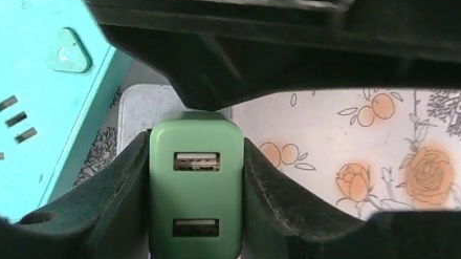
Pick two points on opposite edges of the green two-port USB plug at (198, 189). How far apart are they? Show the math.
True span ~ 2.5 cm
Opposite edges: (150, 189), (242, 189)
Apparent span = 242 - 150 = 92 px
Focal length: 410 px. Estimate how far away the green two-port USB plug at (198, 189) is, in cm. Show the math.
Depth = focal length * true span / apparent span = 410 * 2.5 / 92 = 11.1 cm
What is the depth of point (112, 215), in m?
0.079
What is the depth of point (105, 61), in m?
0.138
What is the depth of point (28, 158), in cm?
14.2
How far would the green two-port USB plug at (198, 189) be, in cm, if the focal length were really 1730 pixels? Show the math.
Depth = focal length * true span / apparent span = 1730 * 2.5 / 92 = 47.0 cm
